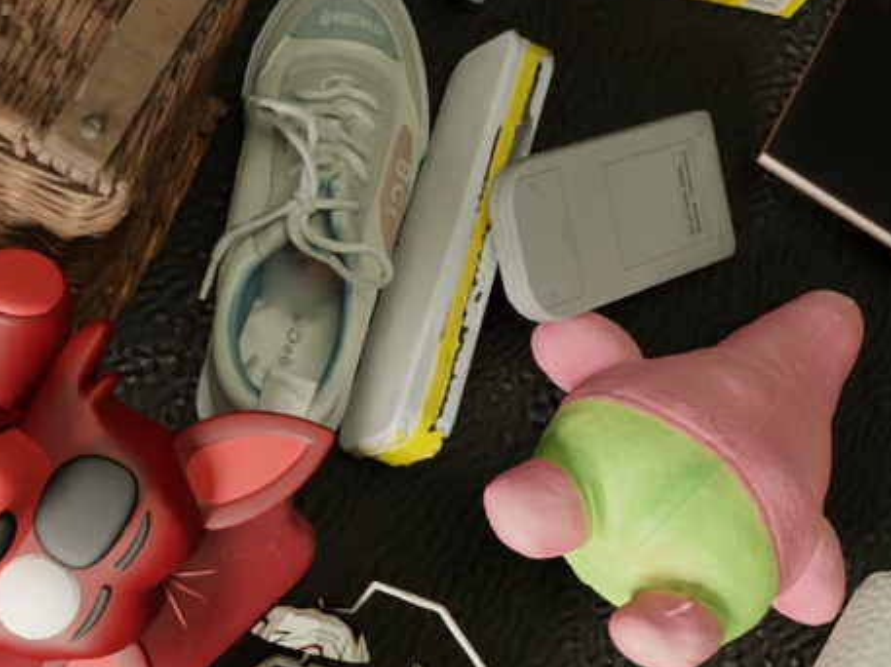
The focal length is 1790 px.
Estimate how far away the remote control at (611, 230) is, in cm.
83.5
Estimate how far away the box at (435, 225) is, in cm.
81.5
